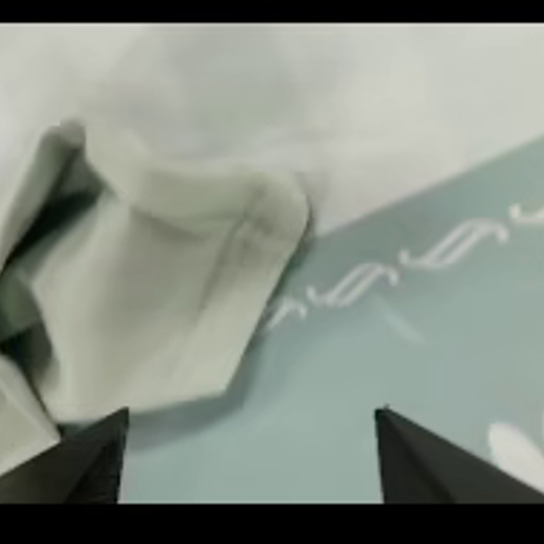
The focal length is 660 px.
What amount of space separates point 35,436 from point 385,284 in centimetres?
18.9

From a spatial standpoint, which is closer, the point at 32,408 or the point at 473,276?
the point at 473,276

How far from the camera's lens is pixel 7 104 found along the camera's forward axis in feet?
0.901

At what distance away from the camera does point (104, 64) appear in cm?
25.2

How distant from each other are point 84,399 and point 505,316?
16.8 centimetres

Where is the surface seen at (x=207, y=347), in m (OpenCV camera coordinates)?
(-0.025, 0.030, 0.256)

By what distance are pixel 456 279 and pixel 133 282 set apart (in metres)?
0.118

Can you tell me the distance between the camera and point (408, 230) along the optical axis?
0.707 feet

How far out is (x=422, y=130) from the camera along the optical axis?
0.686 ft

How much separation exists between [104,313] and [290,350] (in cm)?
7.4

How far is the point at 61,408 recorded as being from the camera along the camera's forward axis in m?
0.277

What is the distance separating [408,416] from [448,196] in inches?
3.01

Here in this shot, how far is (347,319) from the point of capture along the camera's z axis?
0.231 metres

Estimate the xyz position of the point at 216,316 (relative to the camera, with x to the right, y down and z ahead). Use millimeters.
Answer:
(-22, 17, 252)

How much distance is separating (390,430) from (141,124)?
0.148m

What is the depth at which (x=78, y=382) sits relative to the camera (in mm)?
265

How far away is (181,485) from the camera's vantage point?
27.7 cm

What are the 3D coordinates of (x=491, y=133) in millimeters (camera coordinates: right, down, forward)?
(65, -41, 201)

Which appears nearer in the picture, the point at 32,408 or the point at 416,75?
the point at 416,75

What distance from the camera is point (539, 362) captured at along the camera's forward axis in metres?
0.205
